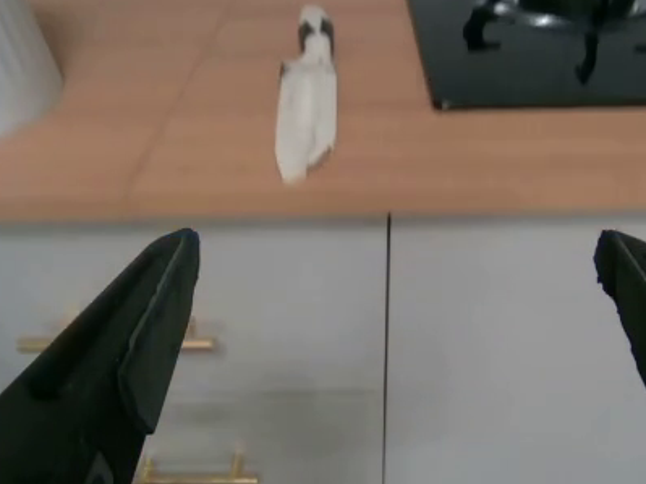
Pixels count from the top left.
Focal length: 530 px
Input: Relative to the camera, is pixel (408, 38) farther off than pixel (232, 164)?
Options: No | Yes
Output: Yes
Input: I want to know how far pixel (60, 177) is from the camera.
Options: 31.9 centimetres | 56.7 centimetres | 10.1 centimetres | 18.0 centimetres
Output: 31.9 centimetres
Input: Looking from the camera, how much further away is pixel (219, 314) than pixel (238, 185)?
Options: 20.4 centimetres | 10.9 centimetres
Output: 10.9 centimetres
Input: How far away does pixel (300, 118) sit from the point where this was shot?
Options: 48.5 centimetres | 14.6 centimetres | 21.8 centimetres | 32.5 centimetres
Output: 32.5 centimetres
